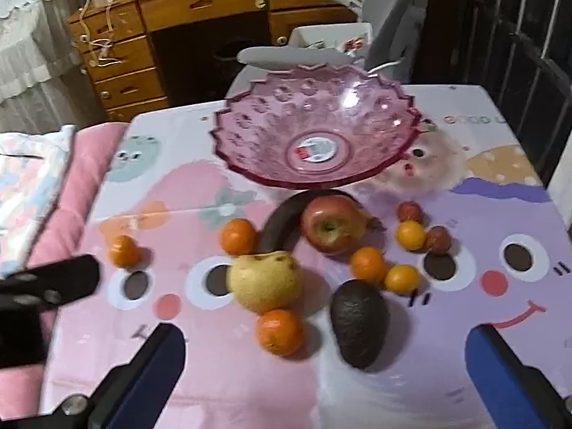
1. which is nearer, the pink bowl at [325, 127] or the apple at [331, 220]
apple
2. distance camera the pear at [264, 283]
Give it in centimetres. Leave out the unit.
33.9
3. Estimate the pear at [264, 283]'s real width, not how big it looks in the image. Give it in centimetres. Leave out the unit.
7.2
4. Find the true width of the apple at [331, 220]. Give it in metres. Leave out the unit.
0.065
